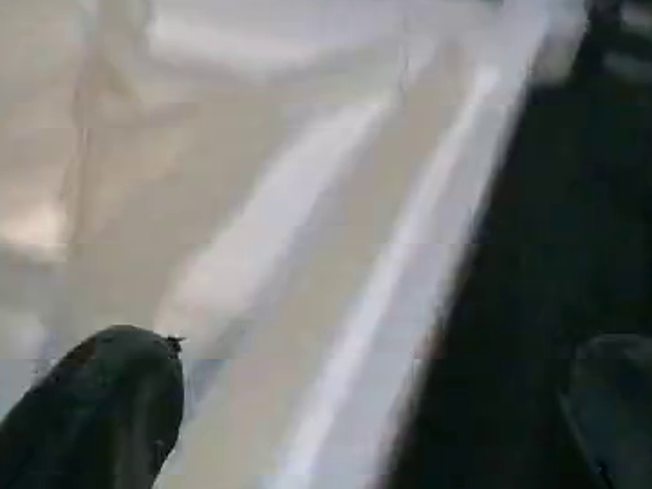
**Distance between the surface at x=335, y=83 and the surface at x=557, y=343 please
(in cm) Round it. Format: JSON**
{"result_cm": 21}

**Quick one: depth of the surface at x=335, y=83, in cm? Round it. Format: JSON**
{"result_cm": 42}

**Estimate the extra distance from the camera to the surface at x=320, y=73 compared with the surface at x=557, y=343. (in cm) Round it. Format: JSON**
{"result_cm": 15}

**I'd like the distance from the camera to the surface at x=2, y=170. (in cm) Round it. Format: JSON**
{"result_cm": 35}

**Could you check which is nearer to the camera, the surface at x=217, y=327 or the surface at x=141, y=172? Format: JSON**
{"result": "surface at x=217, y=327"}

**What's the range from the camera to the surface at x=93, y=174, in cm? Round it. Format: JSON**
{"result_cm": 35}

